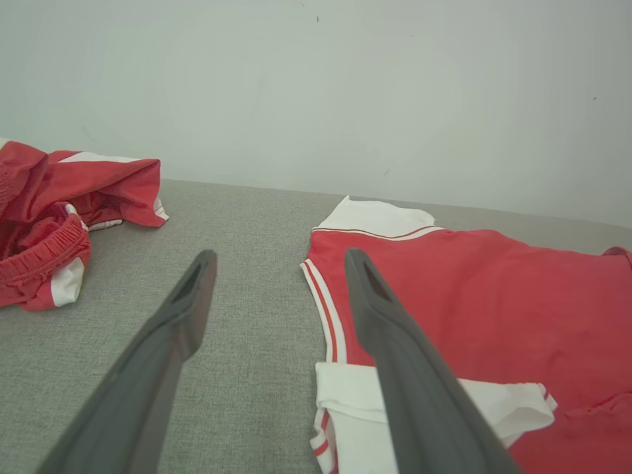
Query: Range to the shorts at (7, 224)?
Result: It's 20.7 centimeters away.
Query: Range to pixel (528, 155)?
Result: It's 70.1 centimeters away.
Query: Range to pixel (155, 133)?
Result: It's 56.6 centimeters away.
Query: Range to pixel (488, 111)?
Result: It's 64.7 centimeters away.
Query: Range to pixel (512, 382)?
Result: It's 22.7 centimeters away.
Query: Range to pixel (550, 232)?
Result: It's 48.9 centimeters away.
